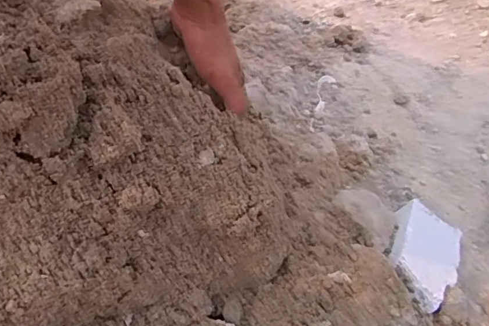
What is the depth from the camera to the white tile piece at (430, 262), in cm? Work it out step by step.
Opposite edges: (423, 205), (424, 311)
Real size parallel to the image plane: about 12.1 cm
Size in pixels = sqrt((424 - 423)^2 + (311 - 205)^2) = 106 px
Focal length: about 460 px
Depth = focal length * real size / size in pixels = 460 * 12.1 / 106 = 52.5 cm
